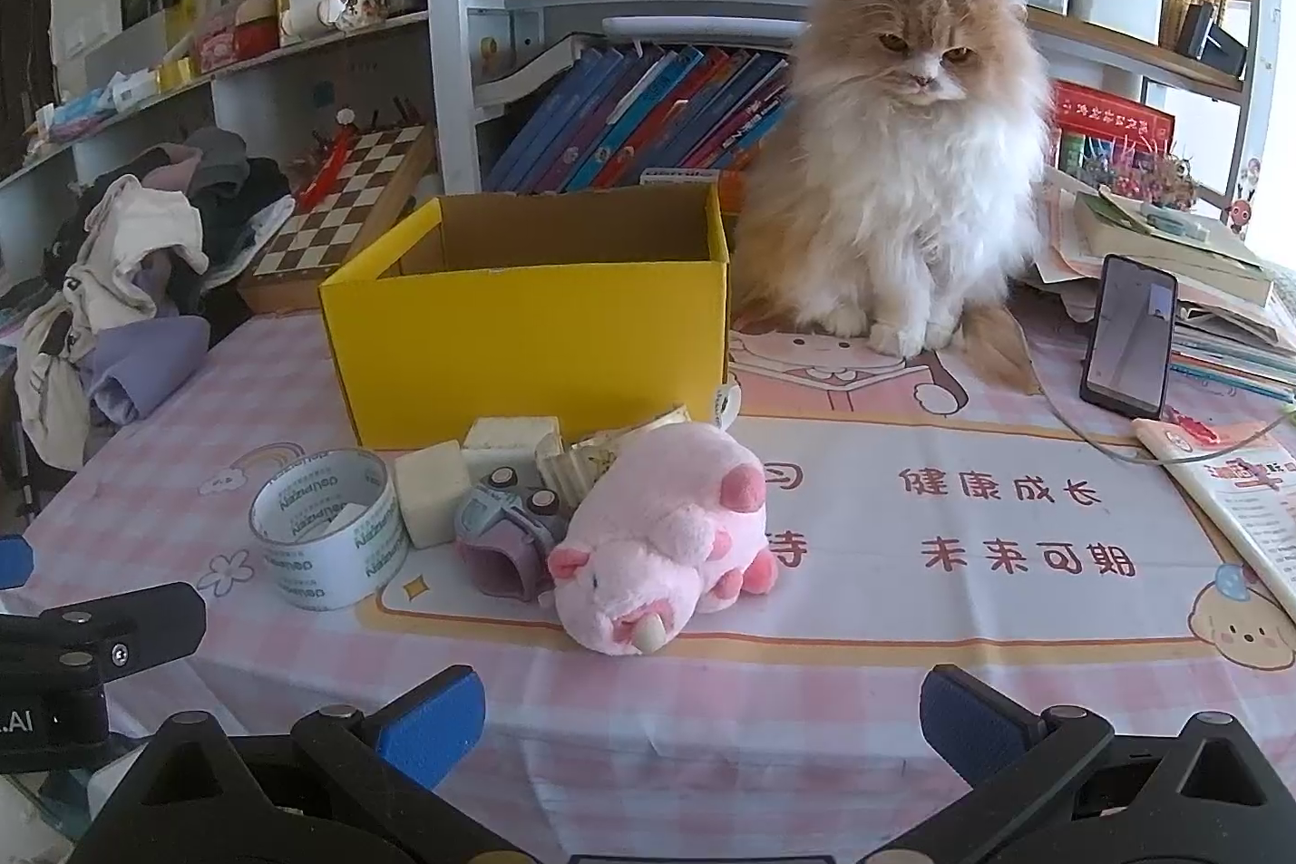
* **grip width for the pink plush pig:** 3.7 inches
* **more distant: the chessboard or the fluffy orange-white cat:** The chessboard
* **farther item, the pink plush pig vs the phone at (x=1132, y=334):** The phone
